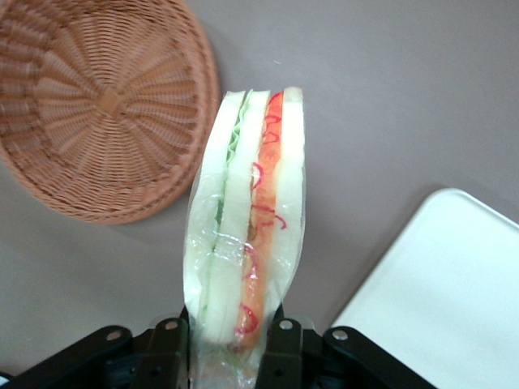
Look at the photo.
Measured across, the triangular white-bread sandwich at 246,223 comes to 5.3 cm.
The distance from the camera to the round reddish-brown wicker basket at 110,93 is 39.3 cm.
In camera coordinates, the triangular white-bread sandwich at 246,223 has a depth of 14.1 cm.
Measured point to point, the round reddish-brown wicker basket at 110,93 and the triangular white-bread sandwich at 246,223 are 34.2 cm apart.
